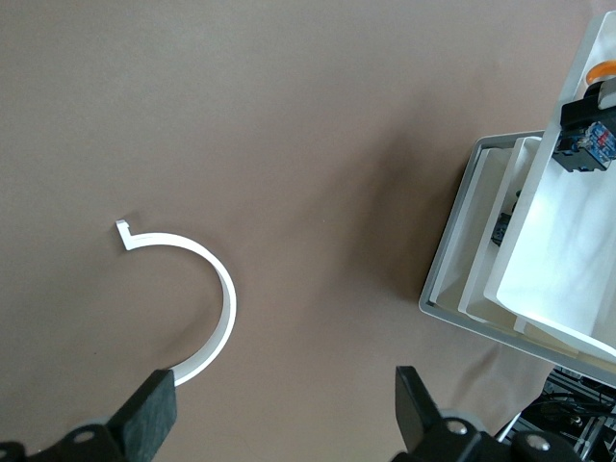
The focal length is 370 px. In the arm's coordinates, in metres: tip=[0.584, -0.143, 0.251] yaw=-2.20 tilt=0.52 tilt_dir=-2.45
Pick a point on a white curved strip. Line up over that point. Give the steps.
White curved strip: pixel (189, 368)
Spot straight below the gripper: (181, 252)
Offset right in the picture ≈ -0.005 m (measured in the arm's xy plane; from this camera angle, the point appears right of the landing spot)
Offset up in the picture ≈ -0.125 m
Picture right, in the arm's axes = (cos(yaw), sin(yaw)) = (cos(-2.20), sin(-2.20)) = (-0.589, -0.808)
Picture up, in the arm's axes = (-sin(yaw), cos(yaw)) = (0.808, -0.589)
Move = offset right × picture right + offset up × picture up = -0.005 × (-0.589, -0.808) + (-0.125) × (0.808, -0.589) = (-0.098, 0.078) m
Goal = tip + move = (0.584, -0.143) + (-0.098, 0.078) = (0.486, -0.065) m
Length of the move = √((-0.098)² + 0.078²) = 0.125 m
Lined up before moving (within 0.02 m)? 0.125 ≥ 0.02, so no
